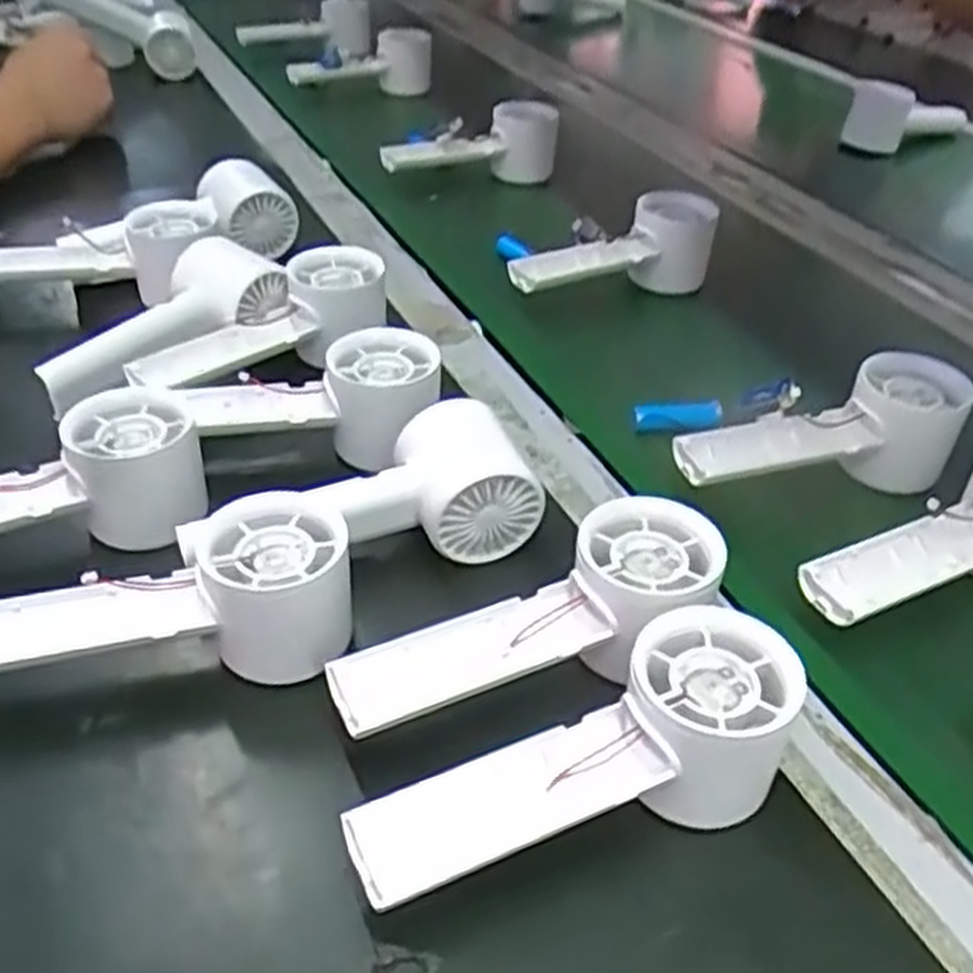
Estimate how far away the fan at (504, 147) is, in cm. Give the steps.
Opposite edges: (379, 148), (554, 164)
Real span: about 15.0 cm
Span in the image = sqrt((554 - 379)^2 + (164 - 148)^2) = 176 px
Focal length: about 950 px
Depth = focal length * real span / span in the image = 950 * 15.0 / 176 = 81.0 cm
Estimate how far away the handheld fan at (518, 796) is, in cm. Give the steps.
Opposite edges: (372, 910), (793, 647)
Real span: about 16.8 cm
Span in the image = sqrt((793 - 372)^2 + (910 - 647)^2) = 496 px
Depth = focal length * real span / span in the image = 950 * 16.8 / 496 = 32.2 cm
